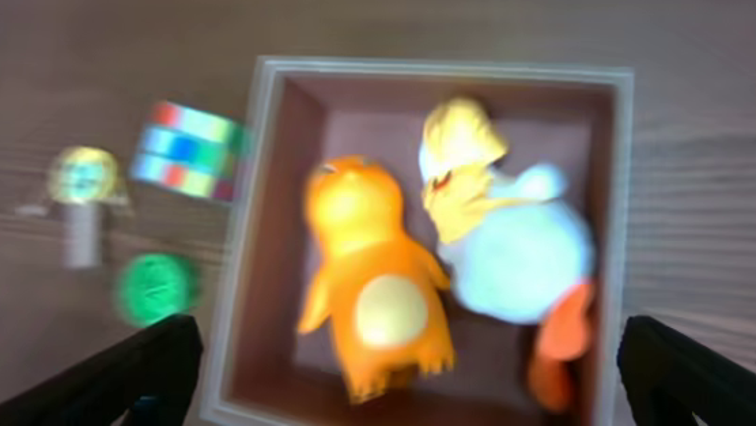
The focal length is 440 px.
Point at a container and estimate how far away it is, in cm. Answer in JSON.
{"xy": [335, 106], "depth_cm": 31.0}
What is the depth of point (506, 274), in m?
0.228
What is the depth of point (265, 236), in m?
0.255
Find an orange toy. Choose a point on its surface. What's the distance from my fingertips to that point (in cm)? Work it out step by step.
Where the fingertips would meet: pixel (401, 341), depth ≈ 9.5 cm
Orange toy: pixel (381, 276), depth ≈ 24.2 cm
Ahead = object depth − fingertip depth = 24.2 − 9.5 = 14.7 cm
Right of the fingertips ≈ -1.1 cm
Down from the fingertips ≈ 1.9 cm
Total distance = √(ahead² + right² + down²) = √(14.7² + (-1.1)² + 1.9²) = 14.9 cm
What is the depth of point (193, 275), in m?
0.335
